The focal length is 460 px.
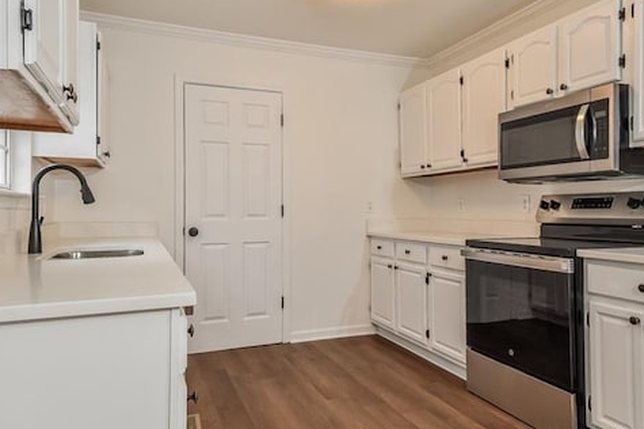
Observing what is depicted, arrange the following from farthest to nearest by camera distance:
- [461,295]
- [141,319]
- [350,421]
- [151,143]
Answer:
[151,143]
[461,295]
[350,421]
[141,319]

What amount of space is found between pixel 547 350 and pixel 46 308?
2.18 meters

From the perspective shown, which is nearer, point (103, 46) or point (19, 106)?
point (19, 106)

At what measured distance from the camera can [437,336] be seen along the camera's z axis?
3.14 meters

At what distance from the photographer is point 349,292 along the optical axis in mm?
4083

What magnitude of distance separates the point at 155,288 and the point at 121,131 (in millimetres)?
2629

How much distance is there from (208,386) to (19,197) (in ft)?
5.03

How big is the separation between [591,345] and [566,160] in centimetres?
96

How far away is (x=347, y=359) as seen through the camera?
3.43 metres

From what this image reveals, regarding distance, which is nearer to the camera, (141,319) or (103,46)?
(141,319)

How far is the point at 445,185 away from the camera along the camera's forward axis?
4.11 meters

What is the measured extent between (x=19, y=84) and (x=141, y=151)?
2398 mm

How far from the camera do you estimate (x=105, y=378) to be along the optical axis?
1.02m

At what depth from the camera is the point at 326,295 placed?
4.02 meters

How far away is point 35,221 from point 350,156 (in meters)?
2.59

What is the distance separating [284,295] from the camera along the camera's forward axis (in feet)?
12.7

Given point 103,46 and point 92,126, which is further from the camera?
point 103,46

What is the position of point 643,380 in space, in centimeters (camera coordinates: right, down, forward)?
(131, 68, 186)

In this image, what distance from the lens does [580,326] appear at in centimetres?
212

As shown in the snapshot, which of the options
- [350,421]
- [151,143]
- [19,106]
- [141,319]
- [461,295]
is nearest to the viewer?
[141,319]

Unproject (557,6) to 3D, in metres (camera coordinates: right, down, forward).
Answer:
(1.56, -1.38, 3.04)

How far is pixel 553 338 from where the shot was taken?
2.22 metres

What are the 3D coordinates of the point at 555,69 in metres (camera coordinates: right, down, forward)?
(1.31, -0.81, 2.58)
